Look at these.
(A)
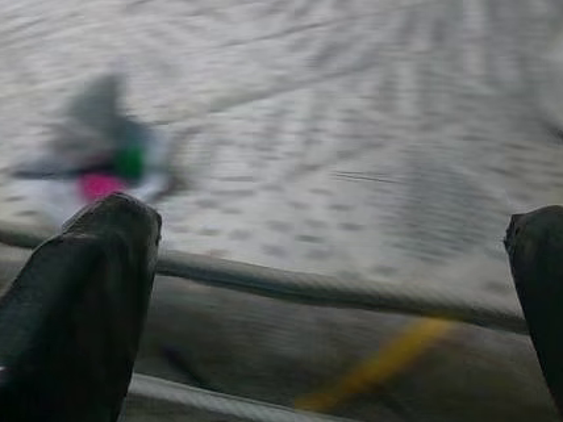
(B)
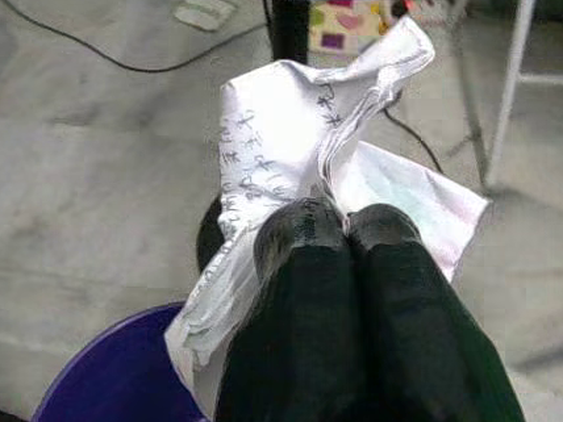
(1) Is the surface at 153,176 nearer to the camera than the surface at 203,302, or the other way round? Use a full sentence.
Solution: Comparing the surface at 203,302 with the surface at 153,176, the nearer to the camera is the surface at 203,302.
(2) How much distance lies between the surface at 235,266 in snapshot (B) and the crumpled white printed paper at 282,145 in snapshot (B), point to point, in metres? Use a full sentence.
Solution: As the crow flies, the surface at 235,266 in snapshot (B) to the crumpled white printed paper at 282,145 in snapshot (B) is 0.031 m.
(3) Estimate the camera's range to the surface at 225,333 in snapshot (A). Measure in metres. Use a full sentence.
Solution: The distance from the camera to the surface at 225,333 in snapshot (A) is 0.254 m.
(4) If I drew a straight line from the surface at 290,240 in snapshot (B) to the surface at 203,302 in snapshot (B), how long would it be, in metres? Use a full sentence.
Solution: The straight-line distance between the surface at 290,240 in snapshot (B) and the surface at 203,302 in snapshot (B) is 0.034 m.
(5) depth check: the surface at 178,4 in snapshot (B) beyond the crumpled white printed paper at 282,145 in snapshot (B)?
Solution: Yes.
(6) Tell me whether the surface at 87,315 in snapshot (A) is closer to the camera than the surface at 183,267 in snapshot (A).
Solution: Yes.
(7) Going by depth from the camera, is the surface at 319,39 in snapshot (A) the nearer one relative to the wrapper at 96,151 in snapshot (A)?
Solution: No.
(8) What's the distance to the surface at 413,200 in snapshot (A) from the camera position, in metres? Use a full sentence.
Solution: Judging by eye, the surface at 413,200 in snapshot (A) is 0.293 m from the camera.
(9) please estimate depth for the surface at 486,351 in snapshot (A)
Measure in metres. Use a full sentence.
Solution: The depth of the surface at 486,351 in snapshot (A) is 0.229 m.
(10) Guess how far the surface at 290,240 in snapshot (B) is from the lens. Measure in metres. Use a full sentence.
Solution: The camera is separated from the surface at 290,240 in snapshot (B) by 0.080 m.
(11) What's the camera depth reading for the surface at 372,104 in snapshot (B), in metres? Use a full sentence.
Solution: From where the picture was taken, the surface at 372,104 in snapshot (B) is about 0.115 m away.
